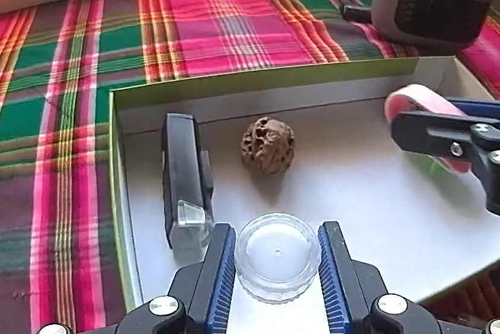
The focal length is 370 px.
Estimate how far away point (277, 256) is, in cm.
11.1
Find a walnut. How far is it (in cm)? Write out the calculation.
Position in the image: (266, 141)
Edge pixels: (267, 117), (267, 174)
Apparent size = 174 − 117 = 57 px
True size ≈ 2.9 cm
Depth = focal length × true size ÷ apparent size = 370 × 2.9 ÷ 57 = 18.8 cm
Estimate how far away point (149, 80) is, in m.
0.245
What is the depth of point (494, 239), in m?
0.188
